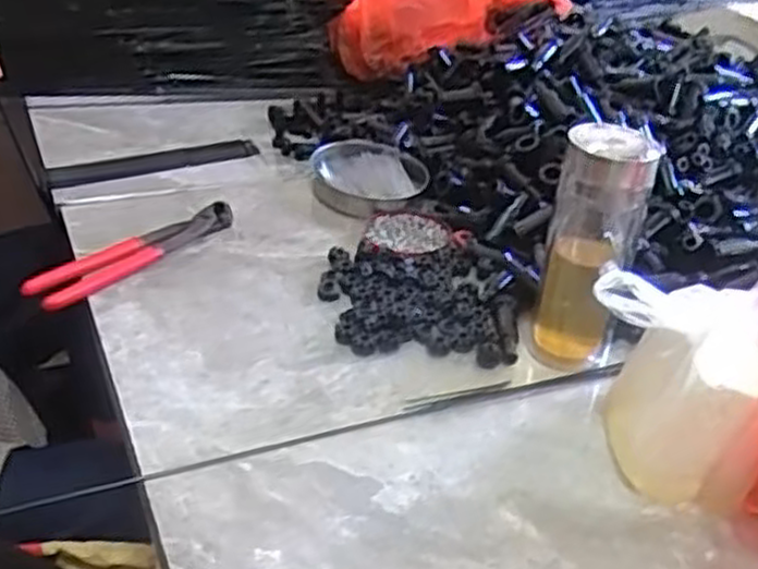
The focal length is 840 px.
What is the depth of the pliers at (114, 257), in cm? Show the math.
Edge pixels: (24, 296), (232, 212)
Actual span across the line of sight ≈ 19.4 cm
Apparent span = √((232 − 24)² + (296 − 212)²) = 224 px
Distance from the camera = focal length × actual span ÷ apparent span = 840 × 19.4 ÷ 224 = 72.7 cm
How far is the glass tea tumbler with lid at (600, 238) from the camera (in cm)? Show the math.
Edge pixels: (618, 125), (570, 369)
Actual span across the line of sight ≈ 18.7 cm
Apparent span = √((618 − 570)² + (369 − 125)²) = 249 px
Distance from the camera = focal length × actual span ÷ apparent span = 840 × 18.7 ÷ 249 = 63.1 cm
